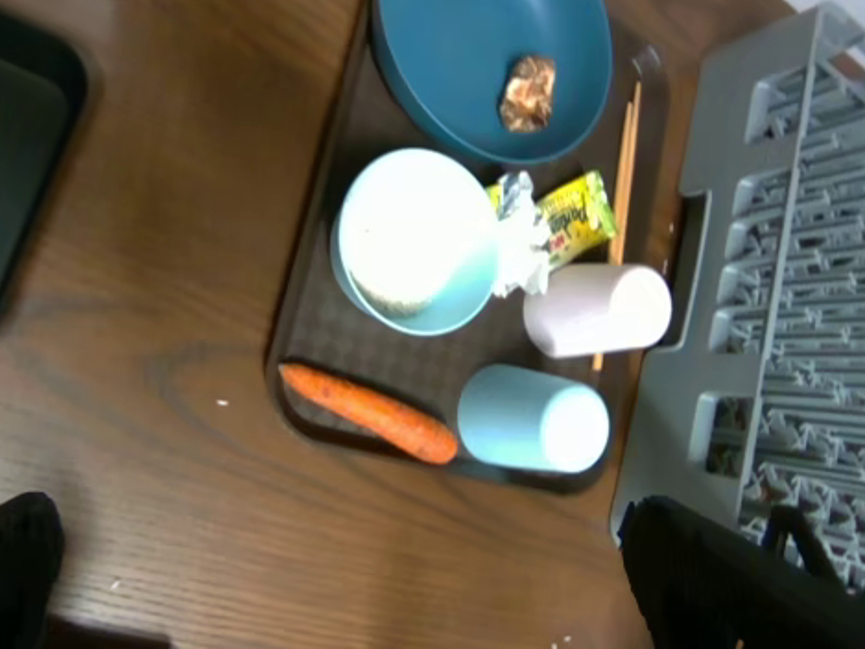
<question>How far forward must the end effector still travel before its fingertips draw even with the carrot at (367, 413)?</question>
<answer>Roughly 250 mm</answer>
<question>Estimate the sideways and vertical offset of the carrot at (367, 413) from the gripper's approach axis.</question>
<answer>Right by 13 mm / down by 153 mm</answer>
